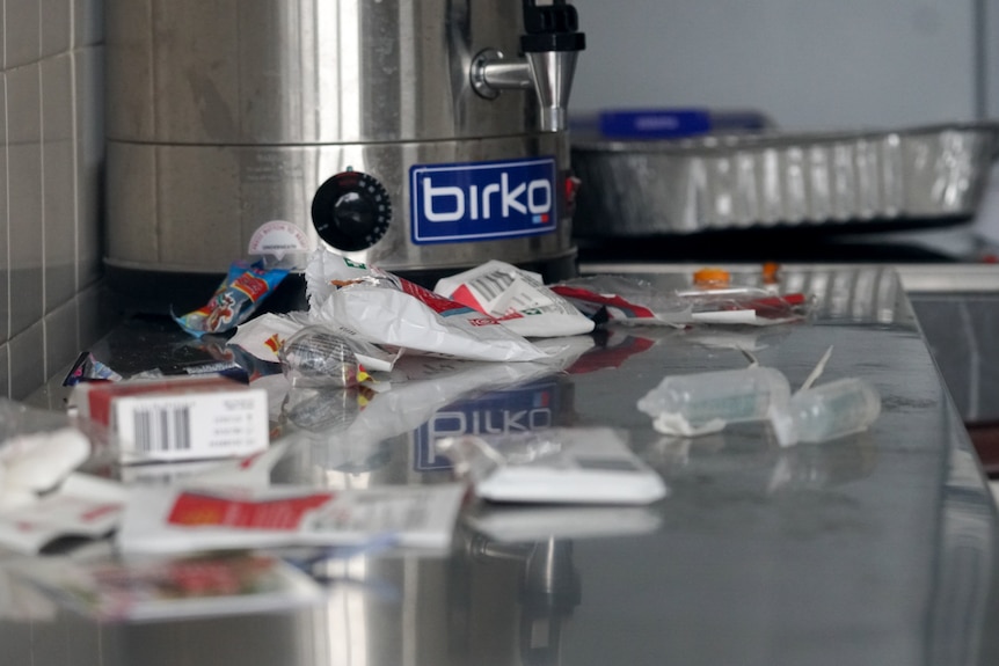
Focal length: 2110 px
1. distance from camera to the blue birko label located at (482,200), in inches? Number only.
51.5
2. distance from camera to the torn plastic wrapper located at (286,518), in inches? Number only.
34.1
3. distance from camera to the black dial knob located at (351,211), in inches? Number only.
50.2
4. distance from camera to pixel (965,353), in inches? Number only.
63.1
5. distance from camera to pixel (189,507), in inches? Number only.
34.2
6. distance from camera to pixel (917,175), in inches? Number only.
67.8
